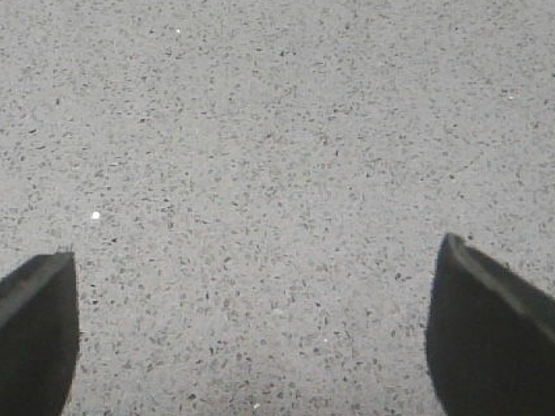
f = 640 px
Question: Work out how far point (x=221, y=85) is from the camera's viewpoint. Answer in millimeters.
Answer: around 348mm

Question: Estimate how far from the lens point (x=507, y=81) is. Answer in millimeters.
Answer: around 354mm

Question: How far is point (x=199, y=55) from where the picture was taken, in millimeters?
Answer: around 358mm

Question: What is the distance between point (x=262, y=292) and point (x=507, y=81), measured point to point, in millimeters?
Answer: around 182mm

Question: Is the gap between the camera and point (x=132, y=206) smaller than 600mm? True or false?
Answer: true

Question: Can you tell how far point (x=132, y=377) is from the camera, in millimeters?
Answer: around 271mm

